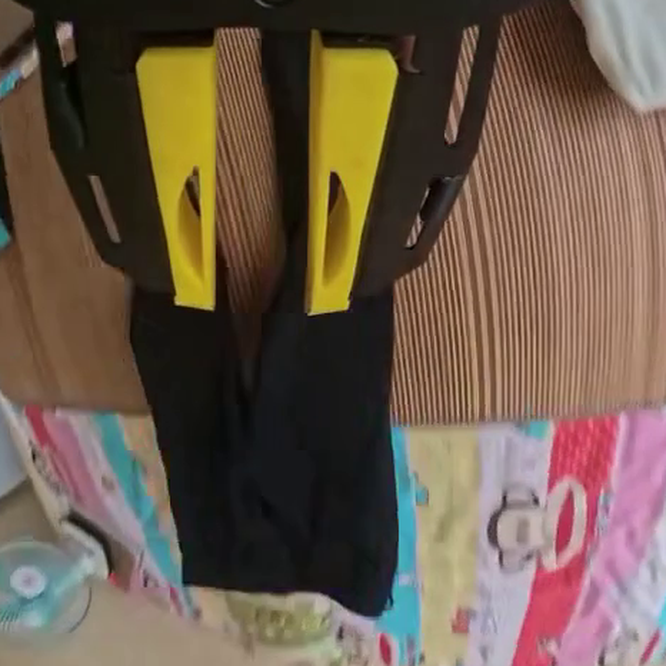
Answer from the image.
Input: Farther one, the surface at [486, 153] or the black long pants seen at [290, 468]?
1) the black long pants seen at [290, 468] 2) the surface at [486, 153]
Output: 1
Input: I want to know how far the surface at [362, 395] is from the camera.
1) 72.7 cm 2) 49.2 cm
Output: 2
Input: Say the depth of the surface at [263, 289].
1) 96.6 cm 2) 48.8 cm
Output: 2
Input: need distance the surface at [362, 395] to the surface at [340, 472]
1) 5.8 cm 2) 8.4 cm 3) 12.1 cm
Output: 3
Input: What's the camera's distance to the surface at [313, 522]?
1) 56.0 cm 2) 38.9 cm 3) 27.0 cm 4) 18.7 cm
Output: 1
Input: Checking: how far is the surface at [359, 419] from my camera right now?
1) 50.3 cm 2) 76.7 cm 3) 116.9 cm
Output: 1
